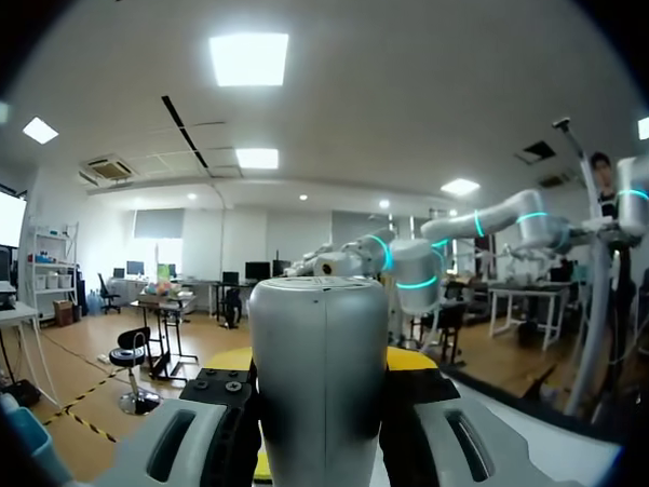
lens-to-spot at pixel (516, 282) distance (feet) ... 9
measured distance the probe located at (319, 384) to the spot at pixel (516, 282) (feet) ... 13
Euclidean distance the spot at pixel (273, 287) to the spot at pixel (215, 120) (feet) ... 9
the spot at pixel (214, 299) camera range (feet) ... 14
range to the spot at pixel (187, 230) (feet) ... 14
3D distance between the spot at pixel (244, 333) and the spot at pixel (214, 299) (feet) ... 5
